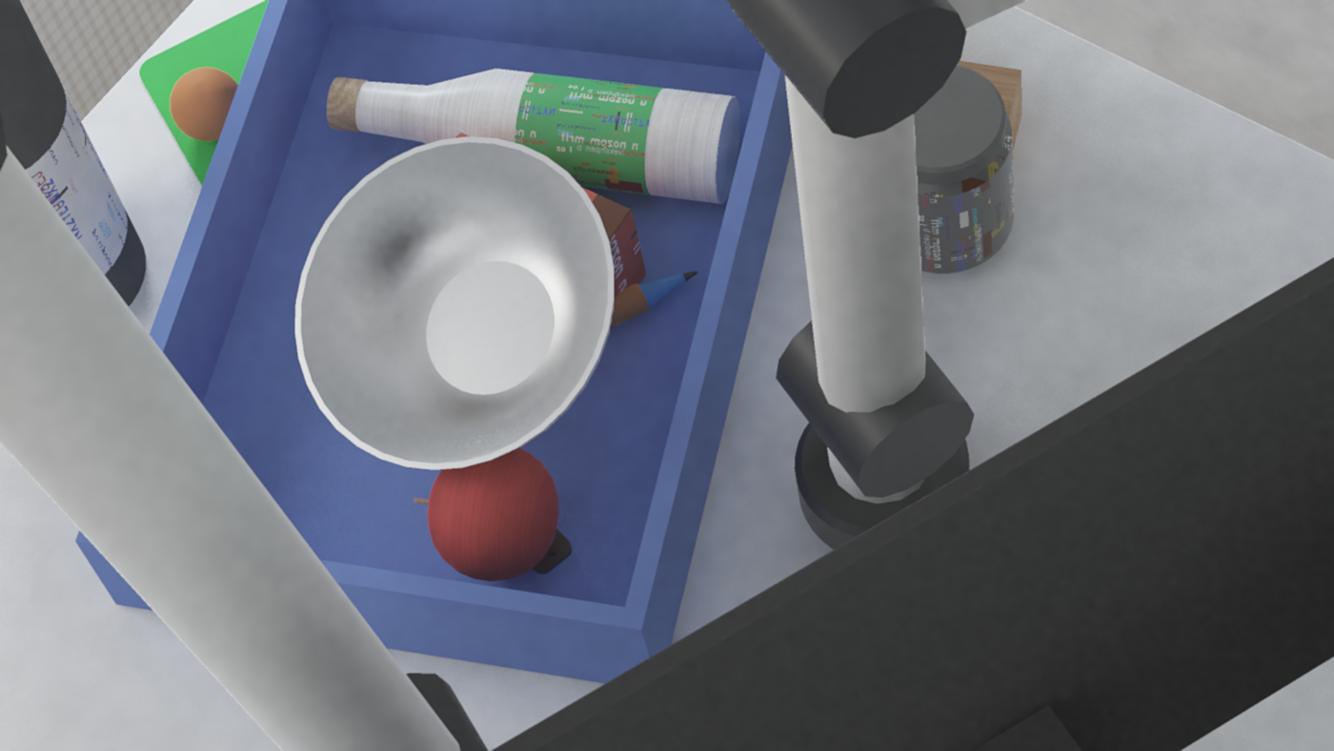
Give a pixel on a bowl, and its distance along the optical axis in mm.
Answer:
(454, 303), 1528 mm

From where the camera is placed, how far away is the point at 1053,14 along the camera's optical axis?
89.23 inches

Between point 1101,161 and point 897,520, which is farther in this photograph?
point 1101,161

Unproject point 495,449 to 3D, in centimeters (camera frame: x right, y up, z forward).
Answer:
(-8.7, -3.8, 146.2)

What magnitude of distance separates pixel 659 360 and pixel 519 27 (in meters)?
0.236

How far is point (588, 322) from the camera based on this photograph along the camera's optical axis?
148.7 centimetres

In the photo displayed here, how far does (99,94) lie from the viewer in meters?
2.248

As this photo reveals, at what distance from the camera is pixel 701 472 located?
1.507 m

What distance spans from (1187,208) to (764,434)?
26.8 centimetres

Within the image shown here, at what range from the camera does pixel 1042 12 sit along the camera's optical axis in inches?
89.51

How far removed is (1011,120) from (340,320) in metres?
0.387

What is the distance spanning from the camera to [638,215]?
1622 millimetres

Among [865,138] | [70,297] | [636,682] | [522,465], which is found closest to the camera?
[70,297]

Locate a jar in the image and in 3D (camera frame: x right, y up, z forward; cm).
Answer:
[963, 173], at (15.5, 10.5, 150.3)

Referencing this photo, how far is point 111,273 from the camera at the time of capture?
1.607m

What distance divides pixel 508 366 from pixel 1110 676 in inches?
17.71

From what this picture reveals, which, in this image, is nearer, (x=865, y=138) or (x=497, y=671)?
(x=865, y=138)

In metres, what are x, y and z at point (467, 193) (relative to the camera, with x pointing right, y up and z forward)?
(-0.105, 0.096, 1.519)

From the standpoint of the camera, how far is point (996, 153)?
1511 mm
